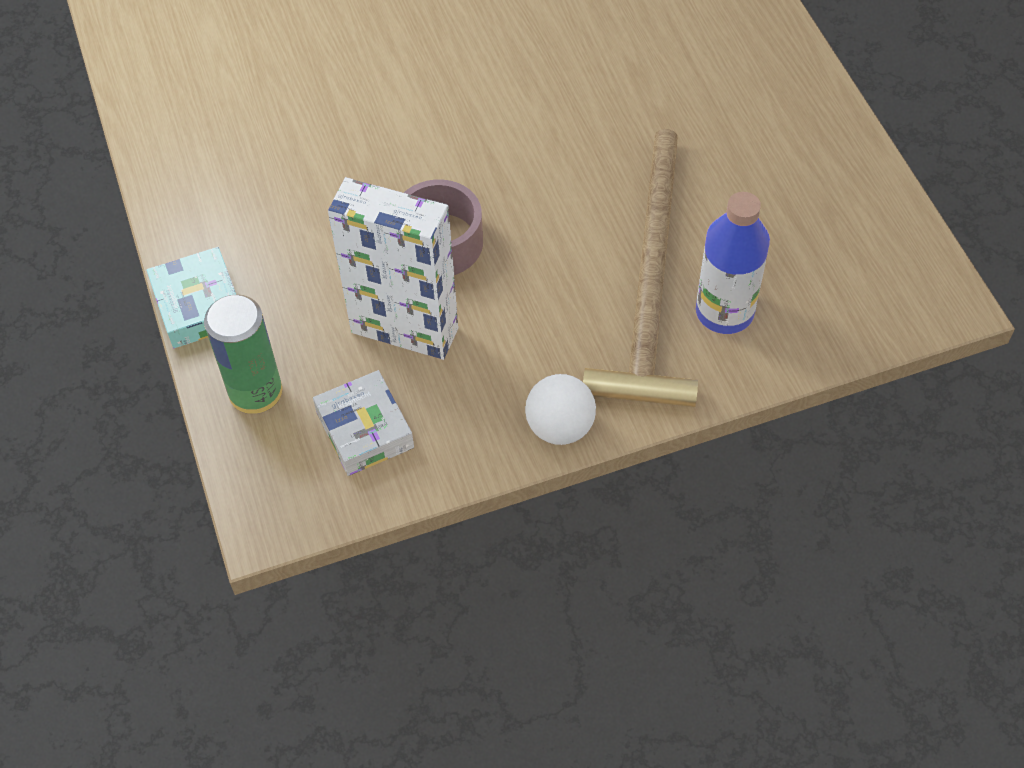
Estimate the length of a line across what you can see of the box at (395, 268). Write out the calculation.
Real size: about 11.0 cm
Edges: (340, 273), (452, 263)
Size in pixels = sqrt((452 - 340)^2 + (273 - 263)^2) = 112 px
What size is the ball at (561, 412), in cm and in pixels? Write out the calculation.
Real size: about 6.5 cm
Edges: (561, 374), (561, 444)
Size in pixels = 444 - 374 = 70 px
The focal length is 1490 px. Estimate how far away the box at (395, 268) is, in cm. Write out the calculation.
Depth = focal length * real size / size in pixels = 1490 * 11.0 / 112 = 146.3 cm
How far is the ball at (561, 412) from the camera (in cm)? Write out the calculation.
Depth = focal length * real size / size in pixels = 1490 * 6.5 / 70 = 138.4 cm
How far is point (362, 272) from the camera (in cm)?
140.4
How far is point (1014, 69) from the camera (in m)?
2.768
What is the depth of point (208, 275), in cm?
151.0
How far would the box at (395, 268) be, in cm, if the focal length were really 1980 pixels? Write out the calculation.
Depth = focal length * real size / size in pixels = 1980 * 11.0 / 112 = 194.5 cm
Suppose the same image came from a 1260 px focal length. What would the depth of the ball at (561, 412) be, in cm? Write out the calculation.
Depth = focal length * real size / size in pixels = 1260 * 6.5 / 70 = 117.0 cm
